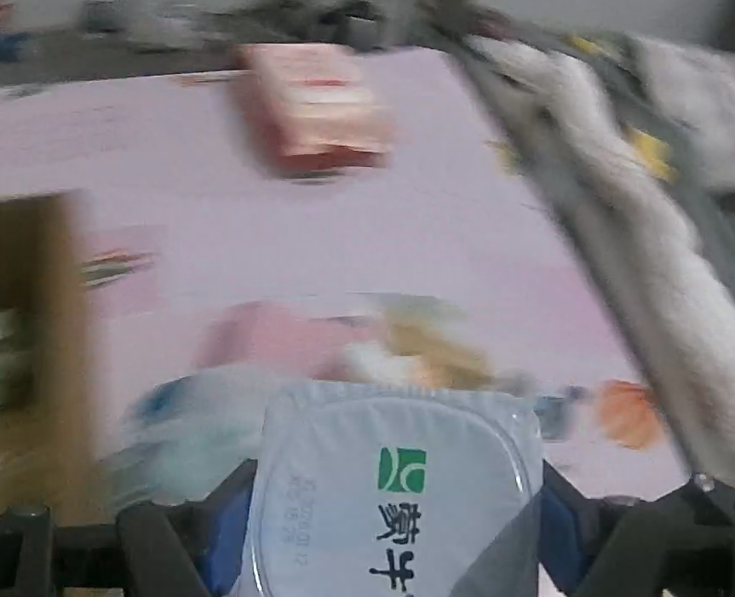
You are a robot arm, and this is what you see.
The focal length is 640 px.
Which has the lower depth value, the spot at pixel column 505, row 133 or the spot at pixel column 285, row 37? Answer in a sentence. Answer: The spot at pixel column 505, row 133 is nearer the lens.
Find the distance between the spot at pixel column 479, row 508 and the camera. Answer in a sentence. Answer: I'd estimate 117 mm.
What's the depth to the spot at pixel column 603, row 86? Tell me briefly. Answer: Depth: 642 mm.
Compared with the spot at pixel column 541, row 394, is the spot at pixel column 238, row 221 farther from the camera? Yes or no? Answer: yes
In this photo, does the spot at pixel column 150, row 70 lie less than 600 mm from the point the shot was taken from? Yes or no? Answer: no
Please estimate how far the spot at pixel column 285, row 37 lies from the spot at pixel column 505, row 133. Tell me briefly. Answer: Approximately 1185 mm.
